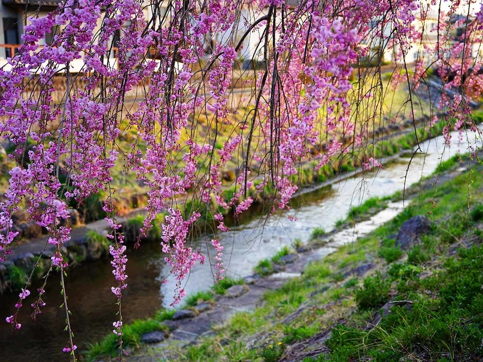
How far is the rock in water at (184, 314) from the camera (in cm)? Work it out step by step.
Edges: (171, 318), (196, 313)
Actual size ≈ 31.7 cm
Size in pixels = √((196 - 171)² + (318 - 313)²) = 25 px
Focal length ≈ 520 px
Depth = focal length × actual size / size in pixels = 520 × 31.7 / 25 = 659.4 cm
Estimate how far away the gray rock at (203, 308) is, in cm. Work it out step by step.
Edges: (195, 310), (211, 303)
Actual size ≈ 22.0 cm
Size in pixels = √((211 - 195)² + (310 - 303)²) = 17 px
Depth = focal length × actual size / size in pixels = 520 × 22.0 / 17 = 672.9 cm
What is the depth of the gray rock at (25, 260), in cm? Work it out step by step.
Edges: (14, 260), (34, 260)
Actual size ≈ 31.2 cm
Size in pixels = 34 - 14 = 20 px
Depth = focal length × actual size / size in pixels = 520 × 31.2 / 20 = 811.2 cm
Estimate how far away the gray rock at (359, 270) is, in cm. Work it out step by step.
Edges: (344, 276), (374, 264)
Actual size ≈ 40.2 cm
Size in pixels = √((374 - 344)² + (276 - 264)²) = 32 px
Depth = focal length × actual size / size in pixels = 520 × 40.2 / 32 = 653.2 cm
